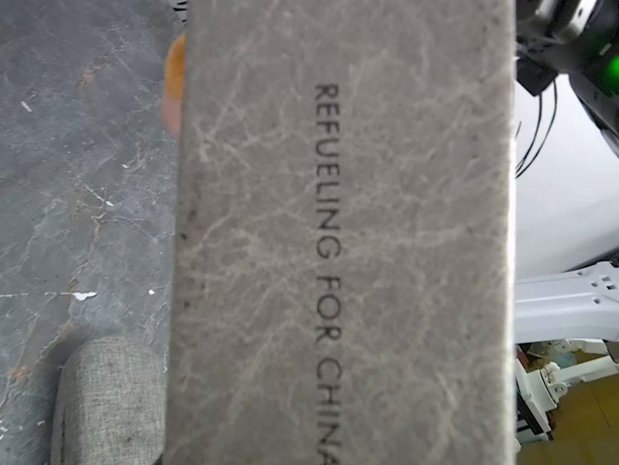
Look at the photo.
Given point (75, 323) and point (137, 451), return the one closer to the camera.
point (137, 451)
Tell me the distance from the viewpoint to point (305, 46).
~7.8 cm
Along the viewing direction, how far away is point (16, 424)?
~23.7 cm
